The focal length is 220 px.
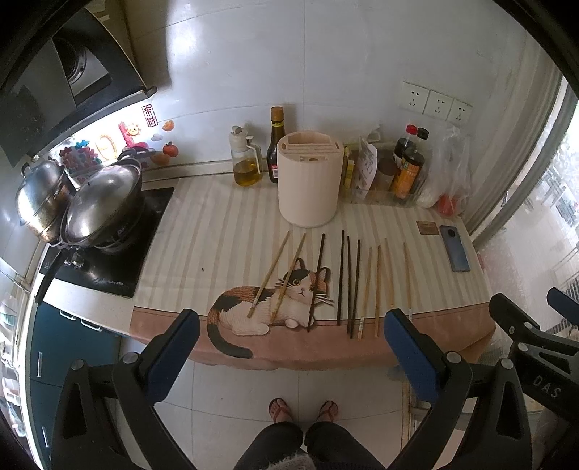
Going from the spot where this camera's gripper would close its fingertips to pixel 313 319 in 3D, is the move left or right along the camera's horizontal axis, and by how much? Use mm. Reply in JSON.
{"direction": "right", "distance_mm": 45}

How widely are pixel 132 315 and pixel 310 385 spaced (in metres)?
1.009

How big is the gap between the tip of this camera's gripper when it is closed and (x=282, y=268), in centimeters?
38.3

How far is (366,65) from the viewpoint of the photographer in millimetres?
366

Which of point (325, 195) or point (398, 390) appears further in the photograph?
point (398, 390)

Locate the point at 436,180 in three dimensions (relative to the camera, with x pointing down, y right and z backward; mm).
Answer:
(-195, 440, -546)

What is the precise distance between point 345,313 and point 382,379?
0.988m

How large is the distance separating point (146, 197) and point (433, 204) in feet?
3.111

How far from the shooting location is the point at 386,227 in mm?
593

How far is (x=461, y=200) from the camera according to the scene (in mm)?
599

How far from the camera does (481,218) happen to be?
0.661m

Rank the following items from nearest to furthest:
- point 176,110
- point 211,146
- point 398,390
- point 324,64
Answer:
point 324,64 → point 176,110 → point 211,146 → point 398,390

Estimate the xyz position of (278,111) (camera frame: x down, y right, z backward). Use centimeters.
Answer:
(-31.6, -3.2, -45.7)

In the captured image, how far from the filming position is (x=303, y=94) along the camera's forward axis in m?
0.457

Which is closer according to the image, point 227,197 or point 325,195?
point 325,195

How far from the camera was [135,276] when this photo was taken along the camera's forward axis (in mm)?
478

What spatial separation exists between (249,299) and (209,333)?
0.118m

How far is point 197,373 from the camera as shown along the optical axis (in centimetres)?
104.8

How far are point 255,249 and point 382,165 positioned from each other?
42.1 centimetres

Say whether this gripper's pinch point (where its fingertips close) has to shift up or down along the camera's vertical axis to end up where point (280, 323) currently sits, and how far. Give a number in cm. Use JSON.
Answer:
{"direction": "down", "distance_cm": 13.0}

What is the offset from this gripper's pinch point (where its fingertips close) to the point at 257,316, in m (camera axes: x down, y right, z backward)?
(0.118, -0.074, -0.314)

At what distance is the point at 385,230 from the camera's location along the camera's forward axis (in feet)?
1.929

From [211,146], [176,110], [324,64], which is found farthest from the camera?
[211,146]

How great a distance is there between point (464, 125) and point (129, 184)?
0.990 meters

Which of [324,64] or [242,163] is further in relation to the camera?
[242,163]

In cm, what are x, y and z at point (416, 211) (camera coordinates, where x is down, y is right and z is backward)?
(-10.5, 40.0, -62.6)

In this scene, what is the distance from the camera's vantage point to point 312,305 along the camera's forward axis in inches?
18.14
